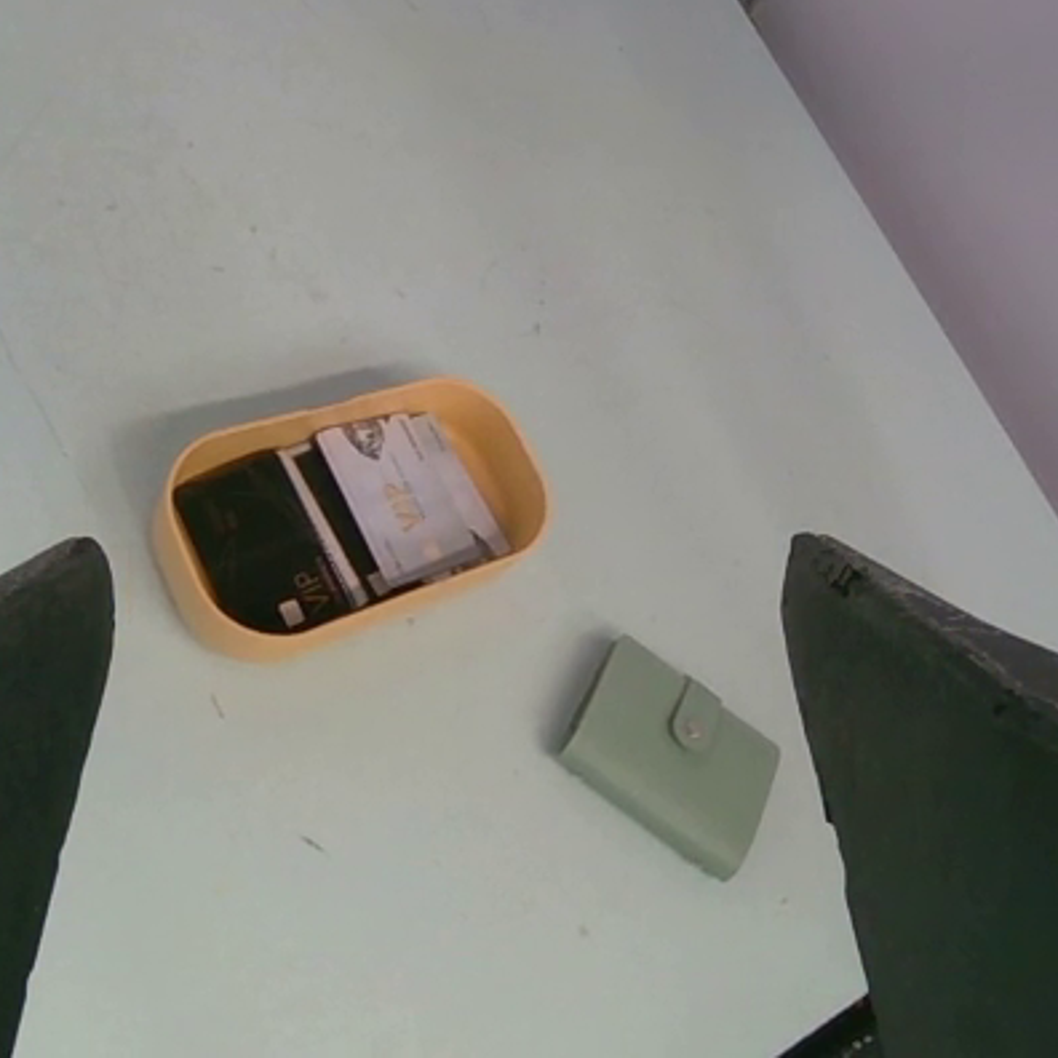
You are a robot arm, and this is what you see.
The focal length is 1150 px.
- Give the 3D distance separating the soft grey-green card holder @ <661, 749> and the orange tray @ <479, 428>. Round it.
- Approximately 18 cm.
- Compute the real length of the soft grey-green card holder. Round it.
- It's about 11 cm long.
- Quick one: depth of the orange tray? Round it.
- Its depth is about 60 cm.
